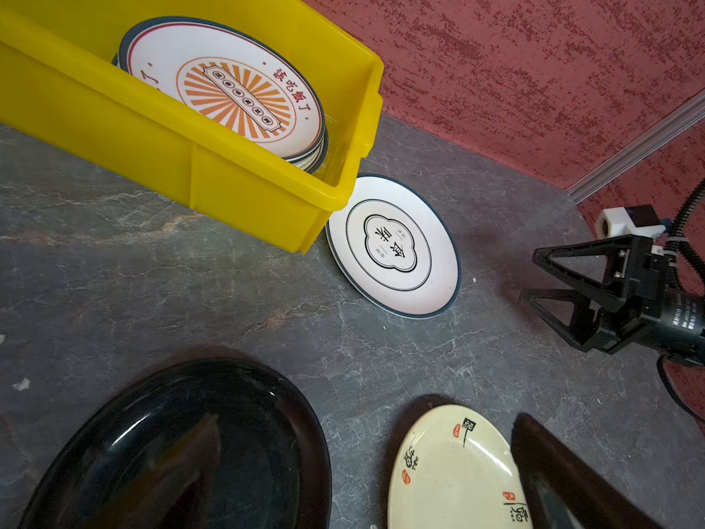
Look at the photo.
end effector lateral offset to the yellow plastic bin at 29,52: left: 18 centimeters
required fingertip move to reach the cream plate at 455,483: right: 8 centimeters, down: 18 centimeters, forward: 9 centimeters
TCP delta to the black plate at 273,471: left: 6 centimeters, down: 12 centimeters, forward: 6 centimeters
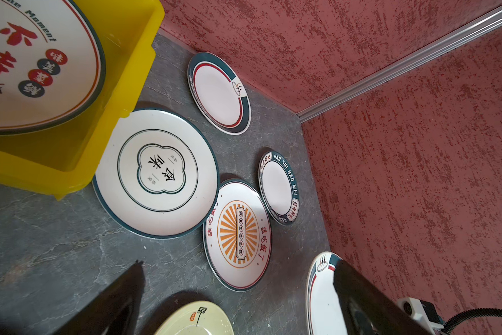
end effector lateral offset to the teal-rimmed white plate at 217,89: left: 4 centimeters
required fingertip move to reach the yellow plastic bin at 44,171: left: 13 centimeters, up: 3 centimeters, forward: 5 centimeters
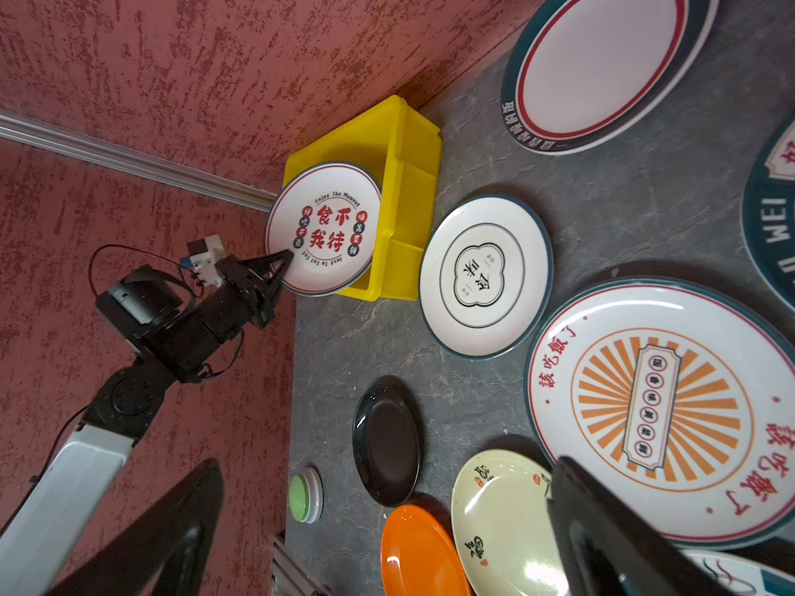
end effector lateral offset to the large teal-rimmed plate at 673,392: right: 22 centimeters
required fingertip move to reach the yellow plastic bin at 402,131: right: 3 centimeters, up: 6 centimeters, forward: 39 centimeters
